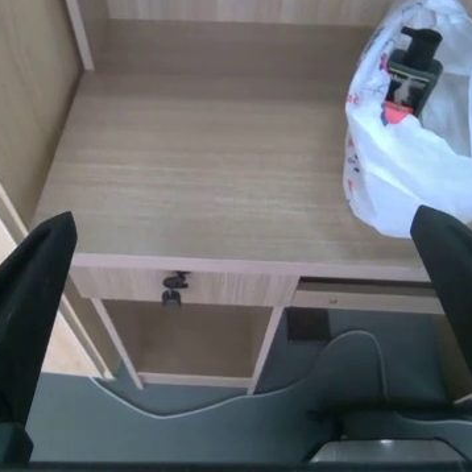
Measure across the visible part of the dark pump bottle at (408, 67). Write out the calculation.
Physical span: about 5.9 cm
Endpoints: (389, 61), (438, 78)
Apparent span = sqrt((438 - 389)^2 + (78 - 61)^2) = 52 px
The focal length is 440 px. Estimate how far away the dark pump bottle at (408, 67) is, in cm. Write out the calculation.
Depth = focal length * physical span / apparent span = 440 * 5.9 / 52 = 49.9 cm
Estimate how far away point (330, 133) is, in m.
0.60
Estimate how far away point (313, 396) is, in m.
1.10
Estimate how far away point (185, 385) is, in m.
1.12
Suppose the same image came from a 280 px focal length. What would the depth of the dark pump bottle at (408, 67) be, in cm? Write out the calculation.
Depth = focal length * physical span / apparent span = 280 * 5.9 / 52 = 31.8 cm
